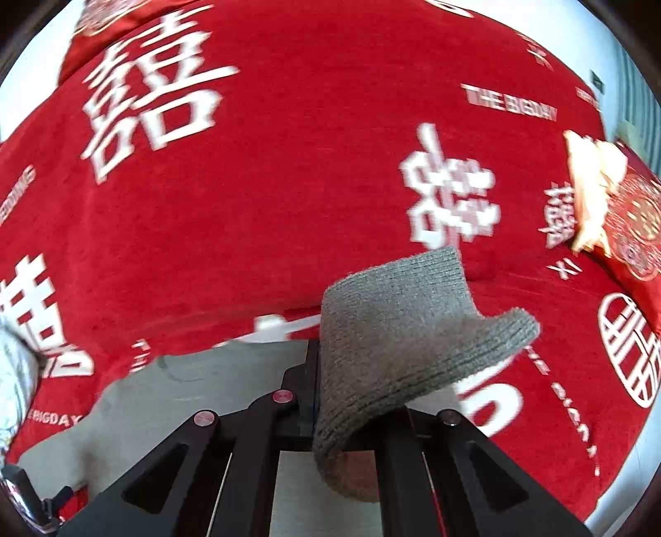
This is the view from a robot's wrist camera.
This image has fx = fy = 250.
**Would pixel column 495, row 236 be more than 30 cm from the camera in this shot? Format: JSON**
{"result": true}

